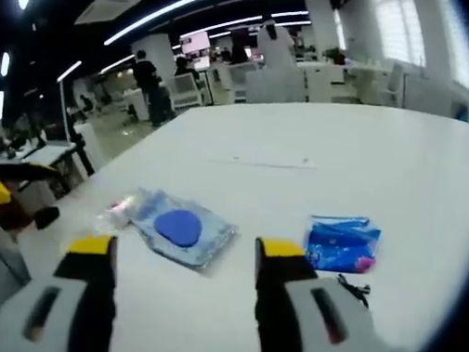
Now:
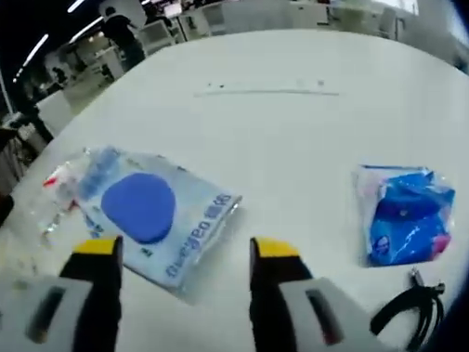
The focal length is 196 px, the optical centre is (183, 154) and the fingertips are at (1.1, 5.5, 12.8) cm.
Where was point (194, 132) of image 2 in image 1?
[215, 188]
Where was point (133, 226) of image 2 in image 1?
[175, 237]
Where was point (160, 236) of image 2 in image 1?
[192, 243]
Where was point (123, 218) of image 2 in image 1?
[169, 233]
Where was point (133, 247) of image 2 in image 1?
[175, 248]
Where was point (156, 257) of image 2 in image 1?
[190, 253]
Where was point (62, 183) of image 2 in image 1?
[125, 209]
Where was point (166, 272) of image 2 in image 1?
[196, 259]
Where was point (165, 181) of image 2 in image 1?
[196, 215]
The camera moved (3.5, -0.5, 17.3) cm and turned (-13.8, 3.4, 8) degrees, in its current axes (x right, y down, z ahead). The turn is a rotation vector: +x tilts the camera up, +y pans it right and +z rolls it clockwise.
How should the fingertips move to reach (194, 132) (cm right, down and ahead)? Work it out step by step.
Same point in image 1: (215, 188)
Lens distortion: too large to triangulate
Estimated depth ≈ 28.9 cm
Right of the camera = (x − centre x) × depth / focal length = (194 − 183) × 28.9 / 196 = 1.6 cm
Down from the camera = (y − centre y) × depth / focal length = (132 − 154) × 28.9 / 196 = -3.2 cm
From the fingertips = (right, down, depth) − fingertips = (1.6, -3.2, 28.9) − (1.1, 5.5, 12.8) = (0.5, -8.7, 16.1) cm
Is that point where the fingertips would close? no
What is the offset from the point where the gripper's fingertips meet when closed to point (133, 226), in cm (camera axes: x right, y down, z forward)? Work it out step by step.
Same point in image 1: (175, 237)
Lens distortion: too large to triangulate
Estimated depth ≈ 18.9 cm
Right of the camera ≈ -5.3 cm
Down from the camera ≈ 7.5 cm
From the fingertips = (right, down, depth) − fingertips = (-5.3, 7.5, 18.9) − (1.1, 5.5, 12.8) = (-6.4, 2.0, 6.1) cm
Is that point where the fingertips would close? no
